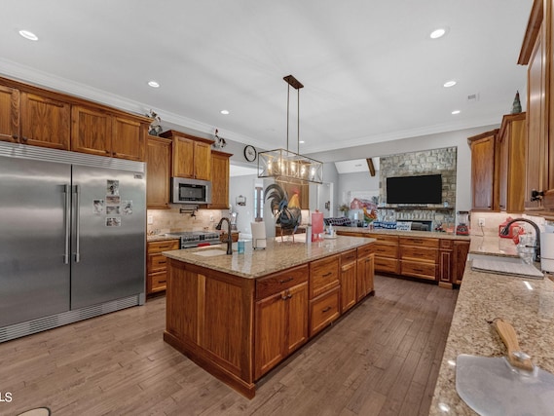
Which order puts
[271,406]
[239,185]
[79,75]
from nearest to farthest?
[271,406]
[79,75]
[239,185]

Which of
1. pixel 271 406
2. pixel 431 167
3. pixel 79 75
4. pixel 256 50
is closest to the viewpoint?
pixel 271 406

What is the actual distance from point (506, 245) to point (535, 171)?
2.75m

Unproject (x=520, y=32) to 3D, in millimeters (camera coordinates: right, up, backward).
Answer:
(2133, 1537, -2316)

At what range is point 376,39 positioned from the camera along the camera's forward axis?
244 centimetres

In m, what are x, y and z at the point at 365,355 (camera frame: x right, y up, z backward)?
(0.80, -1.33, -2.36)

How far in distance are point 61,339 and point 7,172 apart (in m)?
1.71

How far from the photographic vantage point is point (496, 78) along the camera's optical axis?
10.4 feet

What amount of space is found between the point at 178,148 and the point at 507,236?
16.9 ft

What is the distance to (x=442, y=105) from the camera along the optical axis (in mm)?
3981

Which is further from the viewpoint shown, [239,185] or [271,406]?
[239,185]

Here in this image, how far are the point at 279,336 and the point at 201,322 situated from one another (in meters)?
0.66

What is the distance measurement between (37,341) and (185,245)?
1883 mm

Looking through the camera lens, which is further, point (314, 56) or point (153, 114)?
point (153, 114)

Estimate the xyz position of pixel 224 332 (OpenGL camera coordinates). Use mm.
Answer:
(-402, -949, -1967)

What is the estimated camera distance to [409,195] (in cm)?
916

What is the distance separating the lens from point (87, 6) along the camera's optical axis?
203 centimetres

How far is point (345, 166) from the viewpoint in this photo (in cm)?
1182

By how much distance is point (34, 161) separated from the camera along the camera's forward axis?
2.61 m

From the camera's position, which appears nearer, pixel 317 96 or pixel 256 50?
pixel 256 50

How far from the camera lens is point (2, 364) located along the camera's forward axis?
213cm

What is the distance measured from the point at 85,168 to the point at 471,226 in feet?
19.3

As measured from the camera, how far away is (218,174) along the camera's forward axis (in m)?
5.00
